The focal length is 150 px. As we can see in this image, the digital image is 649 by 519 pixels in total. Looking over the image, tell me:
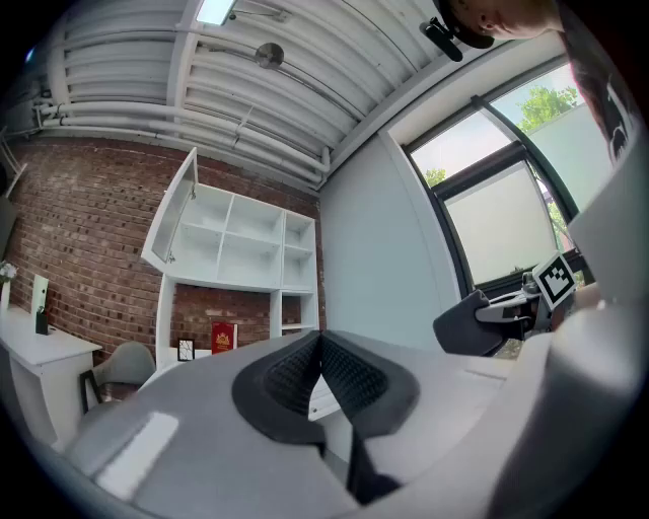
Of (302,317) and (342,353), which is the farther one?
(302,317)

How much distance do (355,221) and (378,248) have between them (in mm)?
408

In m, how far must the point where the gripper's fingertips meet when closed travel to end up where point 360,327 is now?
1.22

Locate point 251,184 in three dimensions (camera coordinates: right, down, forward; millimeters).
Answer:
(-765, -781, 1483)

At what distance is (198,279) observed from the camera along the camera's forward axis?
2.343 feet

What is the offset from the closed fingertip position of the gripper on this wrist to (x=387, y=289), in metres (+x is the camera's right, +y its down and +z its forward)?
(0.463, 0.182, 0.939)

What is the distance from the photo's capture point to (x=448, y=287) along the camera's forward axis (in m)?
0.71

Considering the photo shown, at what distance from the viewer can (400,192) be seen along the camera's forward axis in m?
1.09

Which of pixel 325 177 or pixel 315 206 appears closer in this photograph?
pixel 325 177

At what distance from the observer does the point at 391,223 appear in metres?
1.12

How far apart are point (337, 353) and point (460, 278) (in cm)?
122.8

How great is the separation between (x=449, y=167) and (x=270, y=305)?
6.612 feet

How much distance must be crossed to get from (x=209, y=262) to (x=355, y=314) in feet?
4.00

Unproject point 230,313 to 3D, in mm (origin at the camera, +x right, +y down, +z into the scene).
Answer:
(-689, 426, 1009)

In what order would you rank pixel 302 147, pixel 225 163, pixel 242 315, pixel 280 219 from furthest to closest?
pixel 302 147
pixel 225 163
pixel 280 219
pixel 242 315

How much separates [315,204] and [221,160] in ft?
4.12

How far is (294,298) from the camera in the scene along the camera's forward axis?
137.3 centimetres

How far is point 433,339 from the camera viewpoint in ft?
2.37

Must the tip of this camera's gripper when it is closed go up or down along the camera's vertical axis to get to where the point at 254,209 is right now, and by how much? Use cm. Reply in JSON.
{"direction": "up", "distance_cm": 44.3}

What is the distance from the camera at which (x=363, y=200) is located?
1412mm

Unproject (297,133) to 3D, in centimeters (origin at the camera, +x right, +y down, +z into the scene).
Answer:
(-30.2, -149.0, 153.4)

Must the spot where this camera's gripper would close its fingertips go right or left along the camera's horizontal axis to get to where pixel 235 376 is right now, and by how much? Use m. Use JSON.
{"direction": "left", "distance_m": 0.044}

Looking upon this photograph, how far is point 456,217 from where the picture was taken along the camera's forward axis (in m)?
1.04

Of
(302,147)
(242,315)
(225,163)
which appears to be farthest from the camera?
(302,147)

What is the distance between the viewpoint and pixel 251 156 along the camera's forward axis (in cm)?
134.5

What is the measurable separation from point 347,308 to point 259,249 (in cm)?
90.8

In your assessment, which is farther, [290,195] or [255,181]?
[290,195]
